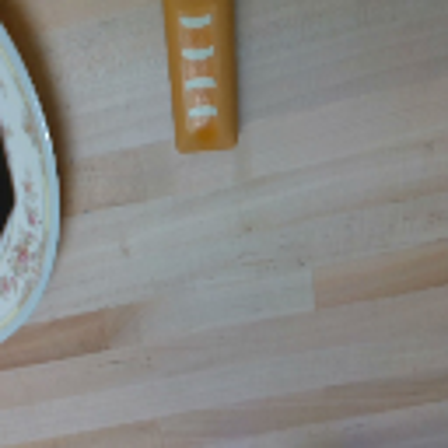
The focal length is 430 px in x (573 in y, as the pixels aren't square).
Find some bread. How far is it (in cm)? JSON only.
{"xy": [204, 75], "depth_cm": 30.4}
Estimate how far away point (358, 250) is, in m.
0.379
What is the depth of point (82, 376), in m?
0.429
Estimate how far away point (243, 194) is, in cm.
36.0
